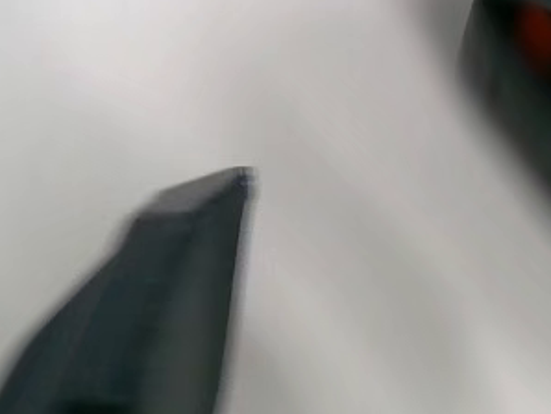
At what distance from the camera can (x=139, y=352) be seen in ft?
0.222

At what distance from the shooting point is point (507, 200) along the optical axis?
20.2cm

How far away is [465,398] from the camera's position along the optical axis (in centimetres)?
16.9

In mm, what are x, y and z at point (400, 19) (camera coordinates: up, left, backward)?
(61, -40, -234)

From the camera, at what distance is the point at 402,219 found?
0.645 ft

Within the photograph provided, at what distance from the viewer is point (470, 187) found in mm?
204

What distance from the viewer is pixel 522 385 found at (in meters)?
0.170

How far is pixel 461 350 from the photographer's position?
0.175m

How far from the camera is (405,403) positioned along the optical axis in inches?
6.60

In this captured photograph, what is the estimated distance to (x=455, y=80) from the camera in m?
0.223

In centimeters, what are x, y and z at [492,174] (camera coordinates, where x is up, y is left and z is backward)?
(0.9, -6.3, -20.6)
